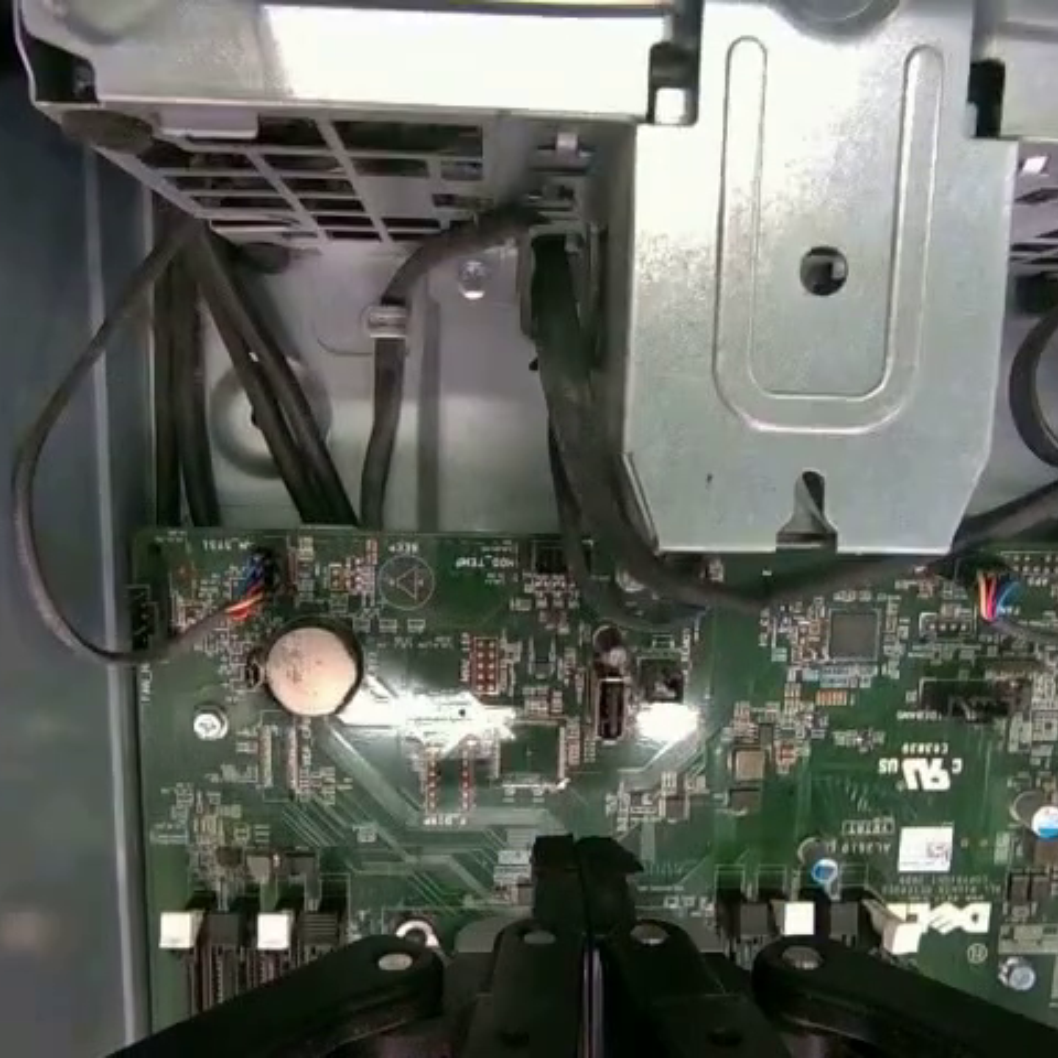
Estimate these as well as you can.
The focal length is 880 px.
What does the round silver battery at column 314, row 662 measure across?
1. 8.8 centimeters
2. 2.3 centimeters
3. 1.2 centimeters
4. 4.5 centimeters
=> 2
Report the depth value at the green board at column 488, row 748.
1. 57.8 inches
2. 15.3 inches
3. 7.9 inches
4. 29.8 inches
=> 3
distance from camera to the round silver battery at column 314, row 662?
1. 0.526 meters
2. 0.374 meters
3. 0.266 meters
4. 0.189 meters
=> 4
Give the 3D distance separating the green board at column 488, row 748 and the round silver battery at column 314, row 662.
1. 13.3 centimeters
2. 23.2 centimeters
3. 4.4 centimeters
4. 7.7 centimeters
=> 3
